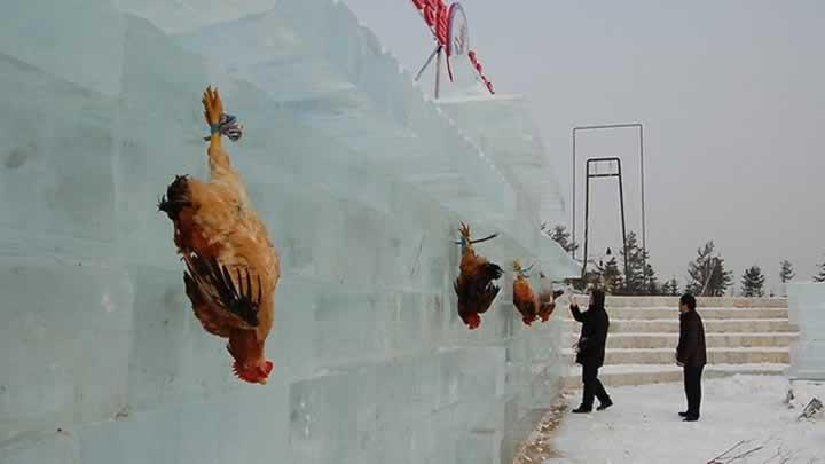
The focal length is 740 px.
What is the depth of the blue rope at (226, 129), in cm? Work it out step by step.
Edge pixels: (203, 138), (241, 138)
Physical span ≈ 9.2 cm
Span in the image = 241 - 203 = 38 px
Distance from the camera = focal length * physical span / span in the image = 740 * 9.2 / 38 = 179.2 cm
